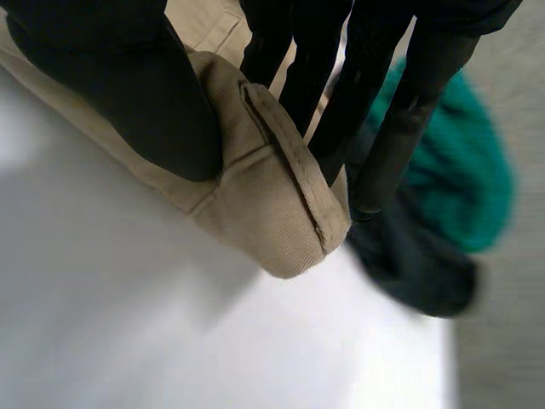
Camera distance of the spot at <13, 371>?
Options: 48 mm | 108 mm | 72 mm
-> 108 mm
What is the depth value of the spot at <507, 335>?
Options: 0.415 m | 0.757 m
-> 0.757 m
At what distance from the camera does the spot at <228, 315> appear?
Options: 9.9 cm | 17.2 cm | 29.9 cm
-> 17.2 cm
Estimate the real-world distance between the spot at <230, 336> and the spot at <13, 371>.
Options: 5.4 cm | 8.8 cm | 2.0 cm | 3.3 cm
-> 8.8 cm
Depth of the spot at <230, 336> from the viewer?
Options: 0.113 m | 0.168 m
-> 0.168 m
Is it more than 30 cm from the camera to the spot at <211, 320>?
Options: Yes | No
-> No
